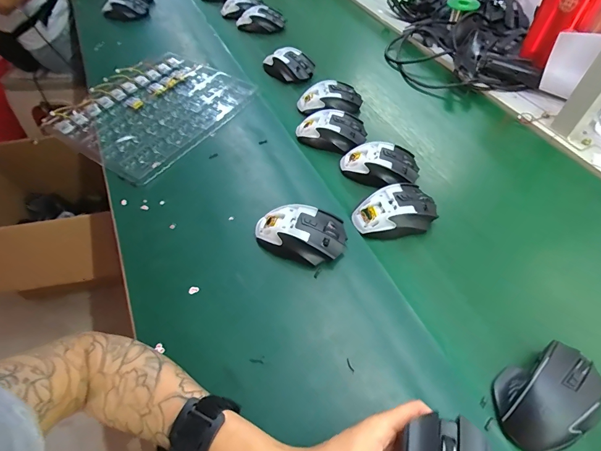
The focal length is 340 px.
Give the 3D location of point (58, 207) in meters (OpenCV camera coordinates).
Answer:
(-0.998, -0.075, 1.423)

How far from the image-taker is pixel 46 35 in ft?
3.710

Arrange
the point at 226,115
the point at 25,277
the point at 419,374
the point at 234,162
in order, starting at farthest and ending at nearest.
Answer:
the point at 25,277
the point at 226,115
the point at 234,162
the point at 419,374

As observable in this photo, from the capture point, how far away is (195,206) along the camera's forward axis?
0.496 meters

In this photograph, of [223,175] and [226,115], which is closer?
[223,175]

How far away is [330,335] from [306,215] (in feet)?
0.488

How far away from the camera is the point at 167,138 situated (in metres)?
0.577

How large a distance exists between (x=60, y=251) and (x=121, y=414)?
98.2 cm

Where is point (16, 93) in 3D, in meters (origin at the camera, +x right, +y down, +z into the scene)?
(-1.041, -0.484, 1.265)

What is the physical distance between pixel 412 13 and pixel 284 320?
2.845 feet

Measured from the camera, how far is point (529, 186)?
2.548 ft

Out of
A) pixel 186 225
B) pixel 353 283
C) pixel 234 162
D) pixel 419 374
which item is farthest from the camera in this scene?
pixel 234 162

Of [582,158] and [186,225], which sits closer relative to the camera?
[186,225]

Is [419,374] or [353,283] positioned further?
[353,283]

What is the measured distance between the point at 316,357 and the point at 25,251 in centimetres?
106.6

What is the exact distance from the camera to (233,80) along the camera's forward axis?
0.690m

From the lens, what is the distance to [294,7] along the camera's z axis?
126.2 centimetres

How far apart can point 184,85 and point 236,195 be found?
323 millimetres

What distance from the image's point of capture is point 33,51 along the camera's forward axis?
1.188m

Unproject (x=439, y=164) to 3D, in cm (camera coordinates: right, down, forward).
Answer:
(23.5, -10.3, 58.2)

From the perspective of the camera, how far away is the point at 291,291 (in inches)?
16.51

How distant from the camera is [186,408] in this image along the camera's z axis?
0.278 m

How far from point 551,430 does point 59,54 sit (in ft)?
5.080
